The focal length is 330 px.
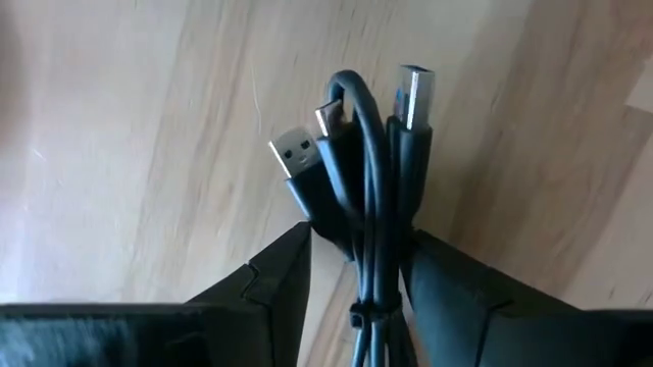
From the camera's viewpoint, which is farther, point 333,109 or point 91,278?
point 91,278

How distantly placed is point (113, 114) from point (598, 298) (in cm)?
15.8

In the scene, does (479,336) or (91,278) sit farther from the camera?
(91,278)

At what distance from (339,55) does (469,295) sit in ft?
0.23

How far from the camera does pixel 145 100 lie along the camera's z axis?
4.04 inches

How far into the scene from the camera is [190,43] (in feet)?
0.32

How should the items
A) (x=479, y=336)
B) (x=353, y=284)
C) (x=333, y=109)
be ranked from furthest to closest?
(x=353, y=284), (x=333, y=109), (x=479, y=336)

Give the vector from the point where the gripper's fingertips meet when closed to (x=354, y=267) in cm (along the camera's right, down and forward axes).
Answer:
(-0.2, 0.6, -0.6)

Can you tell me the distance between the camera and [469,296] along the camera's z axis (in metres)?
0.06

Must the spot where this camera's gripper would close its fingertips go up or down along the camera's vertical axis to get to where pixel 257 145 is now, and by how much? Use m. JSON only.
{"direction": "up", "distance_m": 0.032}

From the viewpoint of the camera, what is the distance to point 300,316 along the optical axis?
8.5cm

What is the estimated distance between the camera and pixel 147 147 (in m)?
0.10

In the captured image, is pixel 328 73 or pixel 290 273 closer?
pixel 290 273

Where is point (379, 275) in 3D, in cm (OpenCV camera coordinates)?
(1.3, 2.4, 8.9)

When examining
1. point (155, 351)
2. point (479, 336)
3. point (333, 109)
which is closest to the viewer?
point (155, 351)

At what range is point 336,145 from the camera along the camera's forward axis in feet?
0.27

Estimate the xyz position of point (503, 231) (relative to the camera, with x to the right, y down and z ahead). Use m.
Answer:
(0.051, 0.013, 0.095)

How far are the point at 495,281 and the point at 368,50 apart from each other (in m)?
0.07

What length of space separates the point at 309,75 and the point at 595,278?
10.1 cm

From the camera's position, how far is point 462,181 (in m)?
0.09

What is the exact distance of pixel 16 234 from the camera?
0.12 m

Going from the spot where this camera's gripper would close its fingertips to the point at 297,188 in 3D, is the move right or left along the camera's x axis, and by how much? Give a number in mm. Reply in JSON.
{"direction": "left", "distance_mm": 19}

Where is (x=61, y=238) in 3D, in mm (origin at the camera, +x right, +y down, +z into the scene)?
(-95, 18, 116)

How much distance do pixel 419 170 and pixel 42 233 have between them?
0.431 ft

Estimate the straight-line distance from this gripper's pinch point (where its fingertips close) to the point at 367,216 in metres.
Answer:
0.03

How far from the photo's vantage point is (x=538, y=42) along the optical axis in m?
0.09
